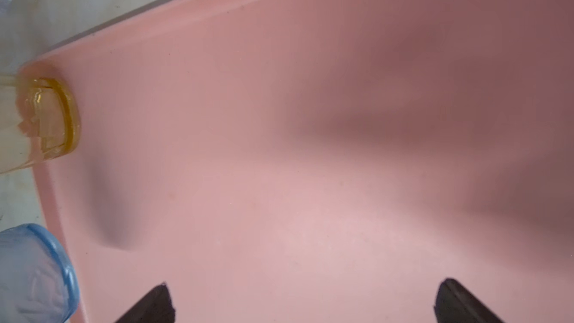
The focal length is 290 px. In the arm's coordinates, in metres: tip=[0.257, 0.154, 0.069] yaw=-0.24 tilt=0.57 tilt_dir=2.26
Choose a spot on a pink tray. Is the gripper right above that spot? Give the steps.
Pink tray: at (369, 122)
Going straight down, the gripper lands at: (352, 226)
Offset right in the picture: about 0.008 m
Offset up in the picture: about 0.049 m
Picture right, in the arm's axes = (cos(yaw), sin(yaw)) = (cos(-0.24), sin(-0.24)) = (0.971, -0.238)
Picture up, in the arm's axes = (-sin(yaw), cos(yaw)) = (0.238, 0.971)
Move = offset right * picture right + offset up * picture up = 0.008 * (0.971, -0.238) + 0.049 * (0.238, 0.971) = (0.019, 0.046) m
Target = tip + move = (0.257, 0.154) + (0.019, 0.046) = (0.276, 0.200) m
Distance to move = sqrt(0.019^2 + 0.046^2) = 0.050 m
Lined up (within 0.02 m)? 0.050 >= 0.02, so no
